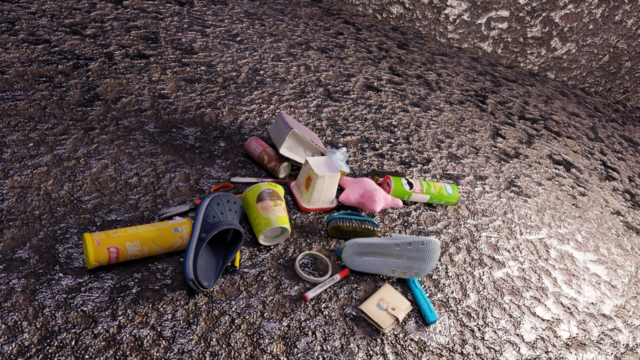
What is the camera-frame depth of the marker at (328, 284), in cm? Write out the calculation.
Edges: (302, 299), (349, 270)
True span parallel to the image plane ~ 12.4 cm
Apparent span = sqrt((349 - 302)**2 + (299 - 270)**2) = 55 px
Focal length ~ 460 px
Distance from the camera = focal length * true span / apparent span = 460 * 12.4 / 55 = 103.7 cm
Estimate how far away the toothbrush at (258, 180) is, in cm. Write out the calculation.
Edges: (229, 180), (295, 180)
True span parallel to the image plane ~ 18.1 cm
Apparent span = 295 - 229 = 66 px
Distance from the camera = focal length * true span / apparent span = 460 * 18.1 / 66 = 126.2 cm
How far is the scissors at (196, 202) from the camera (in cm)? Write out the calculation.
Edges: (160, 212), (236, 186)
True span parallel to the image plane ~ 19.9 cm
Apparent span = sqrt((236 - 160)**2 + (212 - 186)**2) = 80 px
Distance from the camera = focal length * true span / apparent span = 460 * 19.9 / 80 = 114.4 cm
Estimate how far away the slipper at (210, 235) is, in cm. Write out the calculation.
Edges: (228, 192), (202, 291)
True span parallel to the image plane ~ 21.8 cm
Apparent span = sqrt((228 - 202)**2 + (291 - 192)**2) = 102 px
Distance from the camera = focal length * true span / apparent span = 460 * 21.8 / 102 = 98.3 cm
